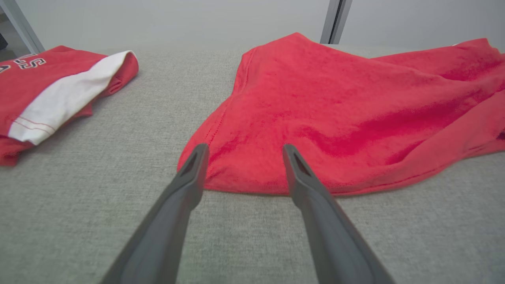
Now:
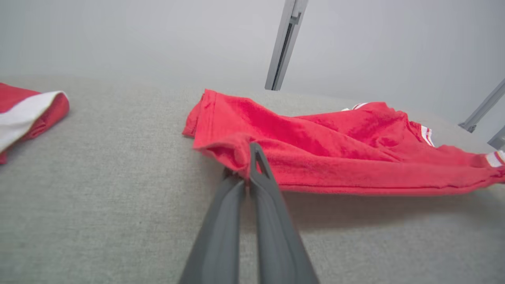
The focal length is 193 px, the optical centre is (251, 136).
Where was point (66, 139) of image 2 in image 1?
[140, 94]
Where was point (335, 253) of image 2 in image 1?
[443, 204]
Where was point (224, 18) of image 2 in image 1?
out of view
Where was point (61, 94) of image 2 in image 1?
[131, 53]
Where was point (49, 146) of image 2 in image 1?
[127, 100]
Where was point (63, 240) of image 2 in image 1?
[150, 177]
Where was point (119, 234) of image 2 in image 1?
hidden
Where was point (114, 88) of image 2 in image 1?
[174, 51]
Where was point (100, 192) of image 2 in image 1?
[178, 136]
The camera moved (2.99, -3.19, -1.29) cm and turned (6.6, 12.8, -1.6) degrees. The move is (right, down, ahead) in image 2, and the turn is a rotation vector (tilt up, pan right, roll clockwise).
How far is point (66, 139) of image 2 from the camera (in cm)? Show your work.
Same point in image 1: (140, 94)
Lens distortion: too large to triangulate
Depth ≈ 20.0 cm
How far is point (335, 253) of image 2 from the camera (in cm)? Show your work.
Same point in image 1: (443, 204)
Lens distortion: too large to triangulate
Depth ≈ 15.7 cm
